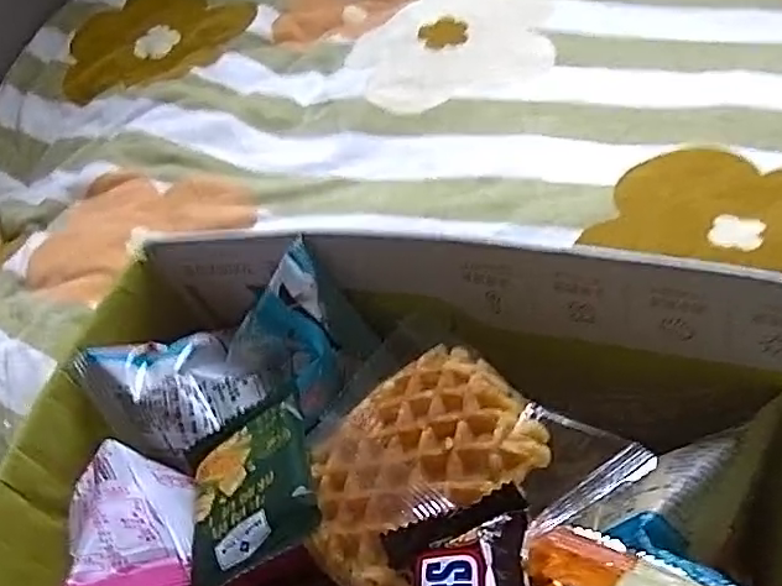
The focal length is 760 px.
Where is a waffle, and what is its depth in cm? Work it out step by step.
Pixel: (444, 425)
Opposite edges: (320, 563), (505, 381)
Apparent span = sqrt((505 - 320)^2 + (563 - 381)^2) = 260 px
Actual span: about 7.8 cm
Distance = focal length * actual span / apparent span = 760 * 7.8 / 260 = 22.8 cm
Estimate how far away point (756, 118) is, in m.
0.709
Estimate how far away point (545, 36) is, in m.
0.855
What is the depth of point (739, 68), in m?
0.758
